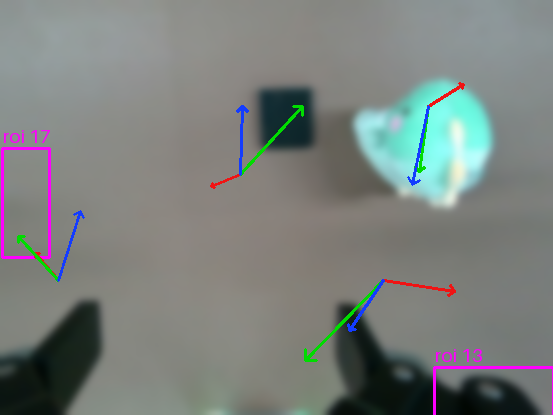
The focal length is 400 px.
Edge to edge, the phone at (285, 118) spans three inches.
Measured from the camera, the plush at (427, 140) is sixteen inches away.
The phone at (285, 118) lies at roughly twenty-two inches from the camera.
